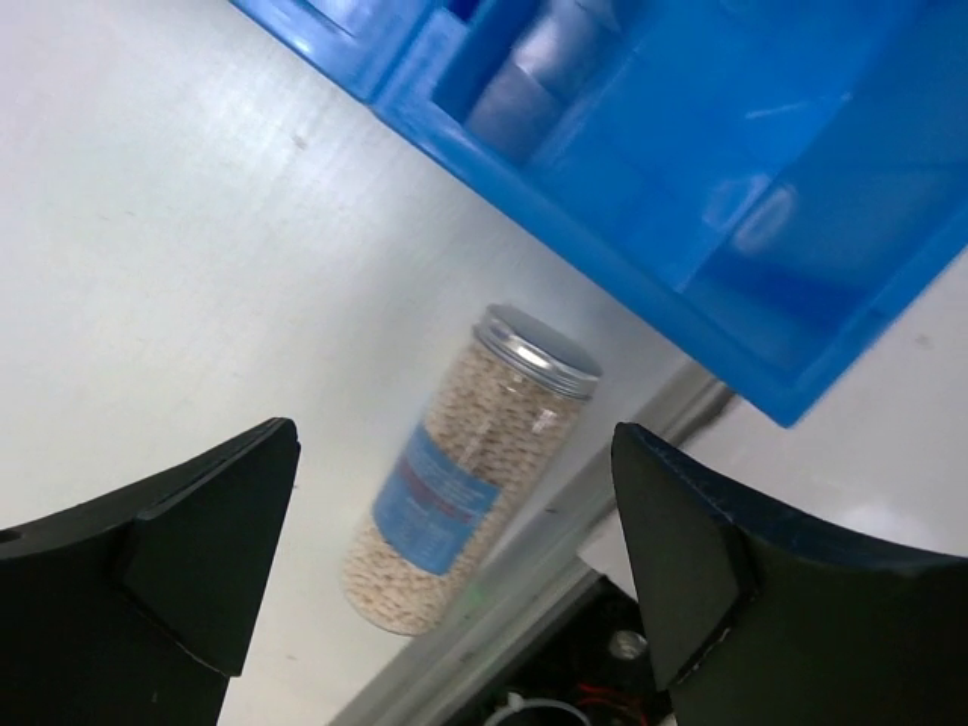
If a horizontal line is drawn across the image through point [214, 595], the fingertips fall above it.
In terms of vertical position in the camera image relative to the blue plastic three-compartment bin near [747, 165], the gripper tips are further down.
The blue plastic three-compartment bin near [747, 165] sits 7.7 inches from the gripper's fingertips.
